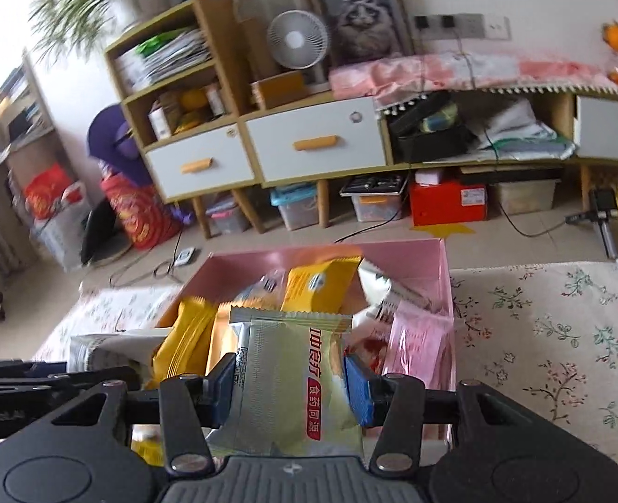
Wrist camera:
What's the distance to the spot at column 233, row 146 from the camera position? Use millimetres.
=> Around 987 millimetres
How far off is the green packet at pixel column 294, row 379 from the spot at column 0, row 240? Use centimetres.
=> Around 252 centimetres
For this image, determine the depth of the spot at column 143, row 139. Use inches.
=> Around 41 inches
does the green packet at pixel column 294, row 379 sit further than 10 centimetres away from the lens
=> Yes
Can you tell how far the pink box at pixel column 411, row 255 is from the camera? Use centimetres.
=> Around 32 centimetres
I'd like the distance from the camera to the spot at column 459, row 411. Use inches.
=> Around 3 inches
